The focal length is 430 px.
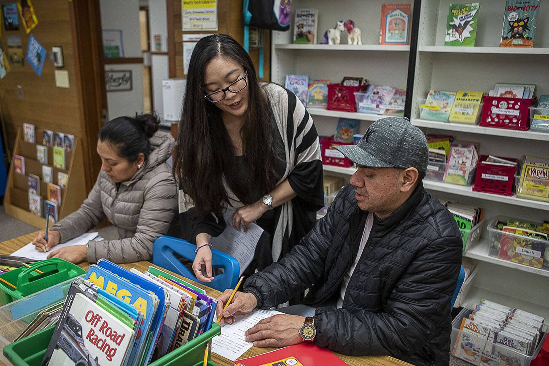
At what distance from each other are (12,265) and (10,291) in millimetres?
268

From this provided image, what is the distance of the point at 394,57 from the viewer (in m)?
2.89

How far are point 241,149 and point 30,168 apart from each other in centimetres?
338

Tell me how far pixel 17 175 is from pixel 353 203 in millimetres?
4145

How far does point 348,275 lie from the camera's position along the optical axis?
1.54m

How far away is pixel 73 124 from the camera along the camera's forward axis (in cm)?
383

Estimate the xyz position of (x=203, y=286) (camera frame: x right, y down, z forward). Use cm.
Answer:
(-26, 38, 158)

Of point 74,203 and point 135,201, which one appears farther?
point 74,203

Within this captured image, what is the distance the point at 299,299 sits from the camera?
1780 mm

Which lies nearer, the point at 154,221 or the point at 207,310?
the point at 207,310

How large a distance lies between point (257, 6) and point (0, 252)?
6.41ft

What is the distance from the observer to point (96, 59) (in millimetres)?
3697

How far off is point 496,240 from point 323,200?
49.4 inches

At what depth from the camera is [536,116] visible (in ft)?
7.60

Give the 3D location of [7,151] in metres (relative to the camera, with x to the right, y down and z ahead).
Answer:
(-2.93, -0.34, 4.71)

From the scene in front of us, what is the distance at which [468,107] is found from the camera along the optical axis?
2.53 meters

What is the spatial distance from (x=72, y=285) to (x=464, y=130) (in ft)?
7.28

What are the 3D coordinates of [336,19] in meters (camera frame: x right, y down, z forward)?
(0.44, -1.16, 3.04)

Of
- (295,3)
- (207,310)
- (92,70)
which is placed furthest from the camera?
(92,70)

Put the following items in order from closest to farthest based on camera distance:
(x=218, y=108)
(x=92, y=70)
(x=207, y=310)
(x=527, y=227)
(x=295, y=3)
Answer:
(x=207, y=310), (x=218, y=108), (x=527, y=227), (x=295, y=3), (x=92, y=70)

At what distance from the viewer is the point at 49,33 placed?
3779 mm

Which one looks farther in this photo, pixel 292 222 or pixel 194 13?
pixel 194 13

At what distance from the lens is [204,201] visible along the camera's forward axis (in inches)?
69.1
